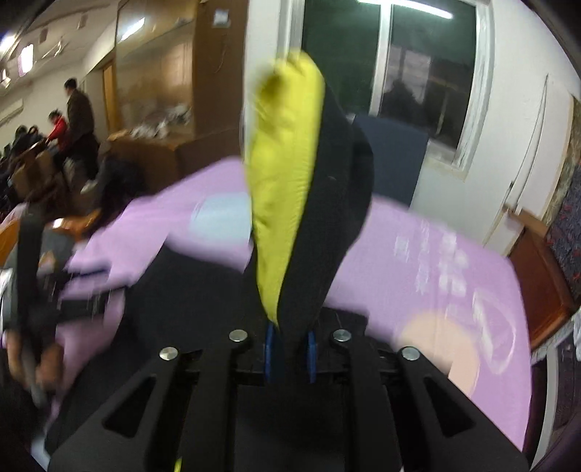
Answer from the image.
Camera distance of point (x=215, y=66)? I need it in cm.
Answer: In this image, the depth of point (x=215, y=66) is roughly 87.9 centimetres.
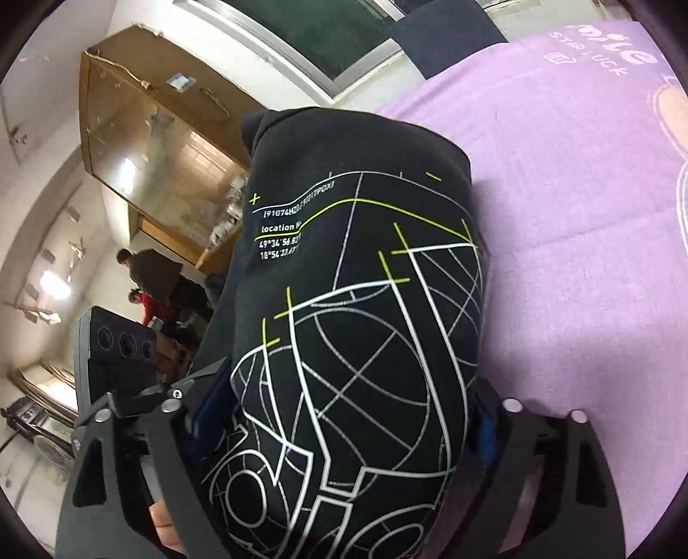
Camera distance of point (x=145, y=190)? I need it in cm.
Answer: In this image, the depth of point (x=145, y=190) is roughly 137.7 centimetres.
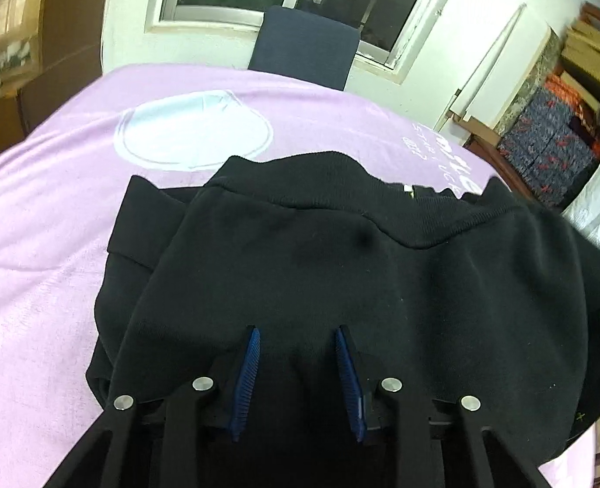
Camera distance of point (x=344, y=307)? I need it in cm.
Answer: In this image, the depth of point (x=344, y=307) is roughly 12.8 centimetres.
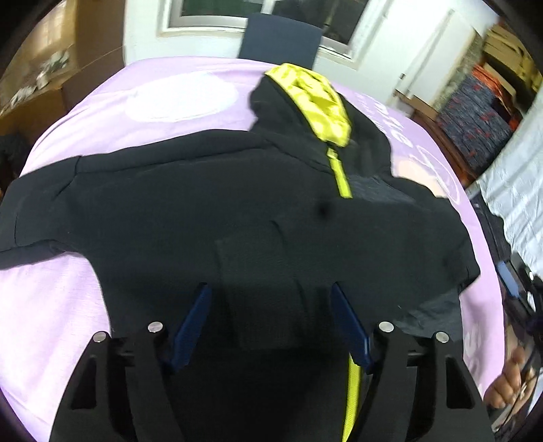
Camera distance of point (x=314, y=166)? I need it in cm.
Answer: In this image, the depth of point (x=314, y=166) is roughly 18.3 centimetres.
